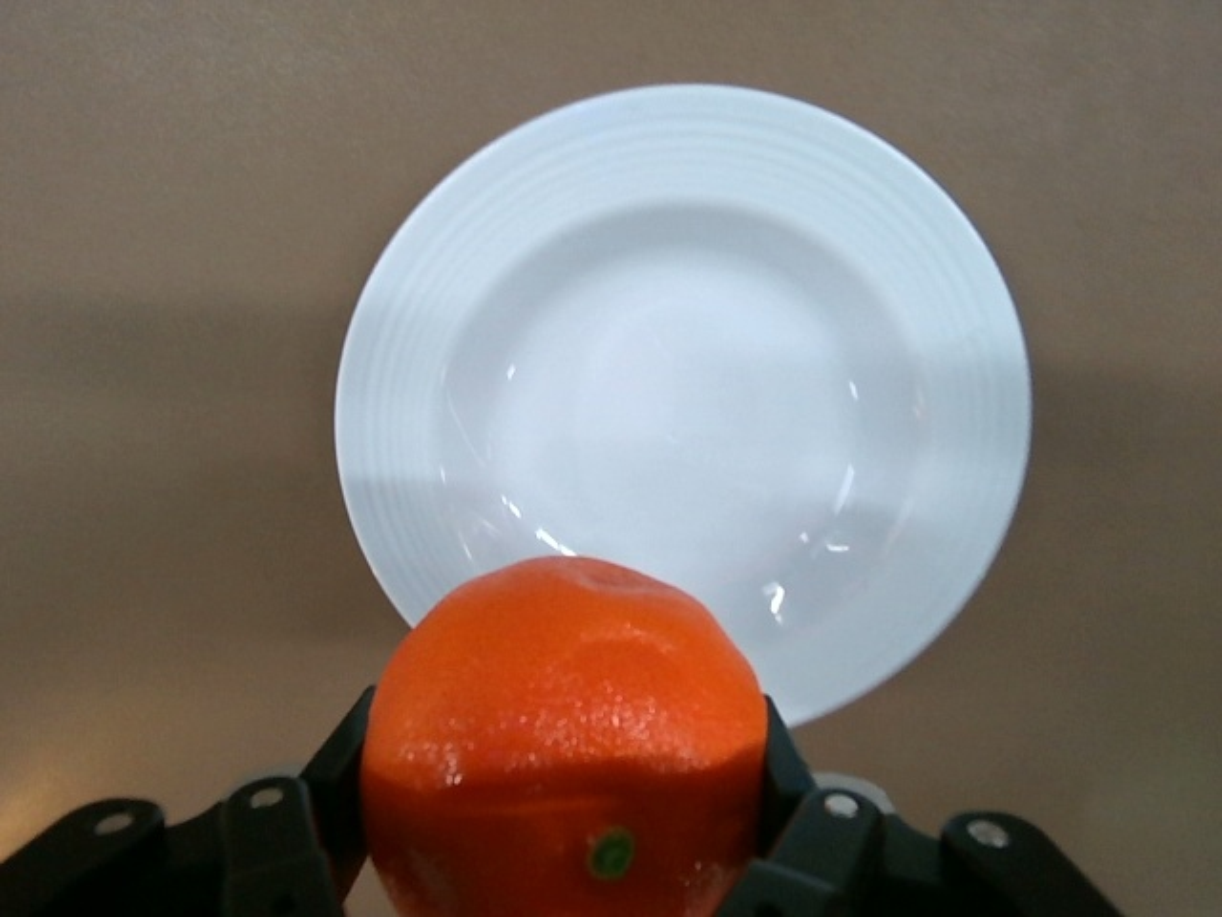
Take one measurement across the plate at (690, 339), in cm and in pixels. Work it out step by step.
True size: about 20.9 cm
Opposite edges: (361, 296), (1023, 473)
Size in pixels = sqrt((1023 - 361)^2 + (473 - 296)^2) = 685 px
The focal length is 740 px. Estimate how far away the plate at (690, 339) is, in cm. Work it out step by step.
Distance = focal length * true size / size in pixels = 740 * 20.9 / 685 = 22.6 cm
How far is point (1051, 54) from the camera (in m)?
0.221
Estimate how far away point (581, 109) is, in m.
0.200
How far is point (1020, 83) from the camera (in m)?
0.224
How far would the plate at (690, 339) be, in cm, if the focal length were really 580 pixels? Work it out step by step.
Distance = focal length * true size / size in pixels = 580 * 20.9 / 685 = 17.7 cm
